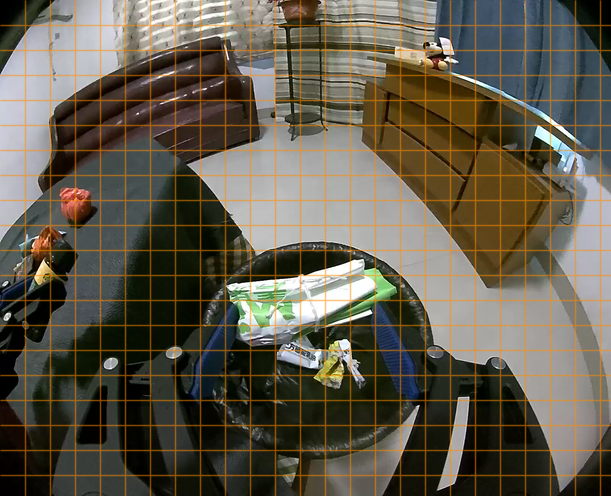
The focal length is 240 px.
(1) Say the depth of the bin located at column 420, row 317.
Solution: 0.226 m
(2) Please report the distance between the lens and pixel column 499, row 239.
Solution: 0.638 m
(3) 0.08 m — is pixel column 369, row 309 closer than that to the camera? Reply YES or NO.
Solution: NO
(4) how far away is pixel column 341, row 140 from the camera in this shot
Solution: 1.607 m
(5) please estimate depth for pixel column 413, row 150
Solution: 1.027 m
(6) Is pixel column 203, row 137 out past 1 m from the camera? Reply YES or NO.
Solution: YES
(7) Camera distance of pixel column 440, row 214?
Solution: 0.984 m
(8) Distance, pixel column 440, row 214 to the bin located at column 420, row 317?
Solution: 0.941 m
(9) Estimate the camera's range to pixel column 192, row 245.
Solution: 0.280 m
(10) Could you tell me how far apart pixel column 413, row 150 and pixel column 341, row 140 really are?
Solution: 0.710 m
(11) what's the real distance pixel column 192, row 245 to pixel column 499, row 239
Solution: 0.913 m
